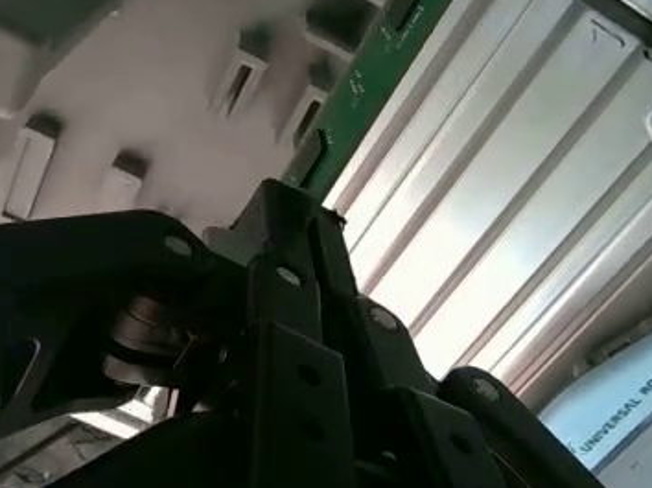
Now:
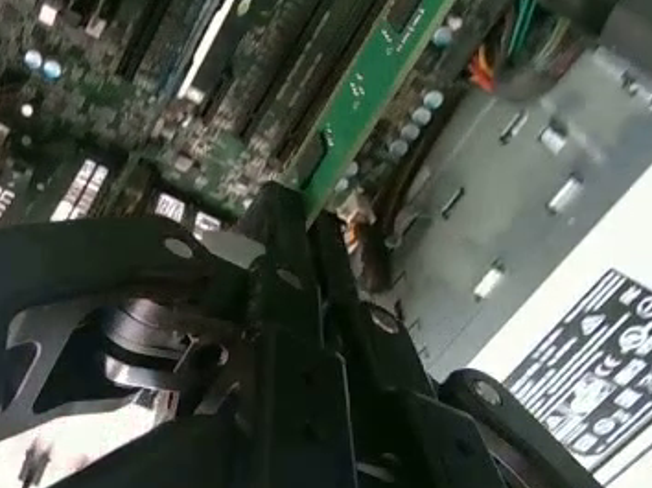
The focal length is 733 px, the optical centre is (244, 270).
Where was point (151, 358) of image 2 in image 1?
moved
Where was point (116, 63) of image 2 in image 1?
out of view
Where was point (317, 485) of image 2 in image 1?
on the gripper
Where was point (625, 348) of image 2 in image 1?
out of view
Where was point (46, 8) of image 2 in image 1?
out of view
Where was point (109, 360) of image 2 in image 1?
moved
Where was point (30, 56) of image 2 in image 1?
out of view
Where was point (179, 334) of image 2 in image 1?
moved
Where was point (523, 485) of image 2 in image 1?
on the gripper
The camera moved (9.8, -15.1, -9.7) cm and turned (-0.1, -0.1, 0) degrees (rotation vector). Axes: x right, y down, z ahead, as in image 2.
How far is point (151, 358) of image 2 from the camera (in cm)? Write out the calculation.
In image 1: it moved, so can't triangulate
Estimated depth ≈ 11.4 cm
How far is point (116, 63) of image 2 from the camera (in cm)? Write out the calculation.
In image 1: out of view, so can't triangulate
Estimated depth ≈ 34.0 cm
